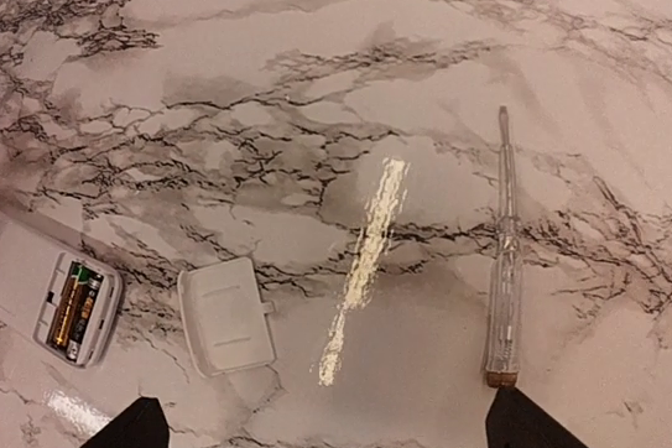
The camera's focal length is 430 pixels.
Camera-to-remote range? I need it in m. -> 0.184
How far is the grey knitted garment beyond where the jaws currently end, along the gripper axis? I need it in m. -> not in the image
